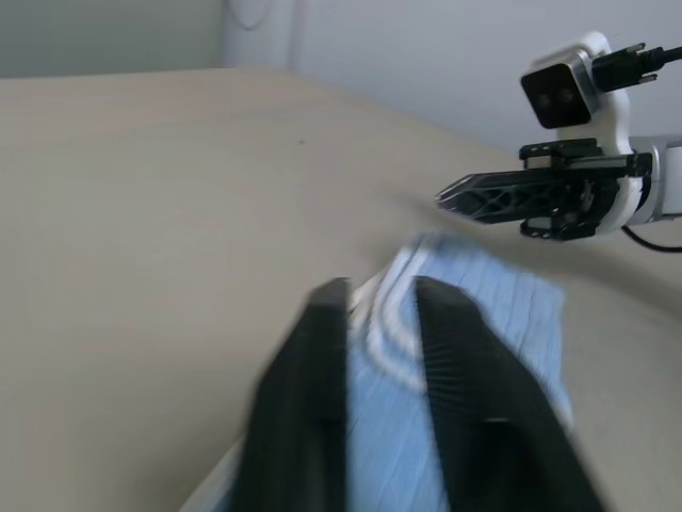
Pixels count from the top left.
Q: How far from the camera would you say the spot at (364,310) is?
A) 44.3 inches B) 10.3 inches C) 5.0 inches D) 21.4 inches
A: B
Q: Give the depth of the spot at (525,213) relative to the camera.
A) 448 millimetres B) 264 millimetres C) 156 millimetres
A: B
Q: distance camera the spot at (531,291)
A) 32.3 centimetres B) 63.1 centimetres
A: A
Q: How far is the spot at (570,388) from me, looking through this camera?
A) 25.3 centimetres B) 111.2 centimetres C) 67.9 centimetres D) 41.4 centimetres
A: A
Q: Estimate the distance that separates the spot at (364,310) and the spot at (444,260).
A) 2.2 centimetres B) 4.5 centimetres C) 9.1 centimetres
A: C
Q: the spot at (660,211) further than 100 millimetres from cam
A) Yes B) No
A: A
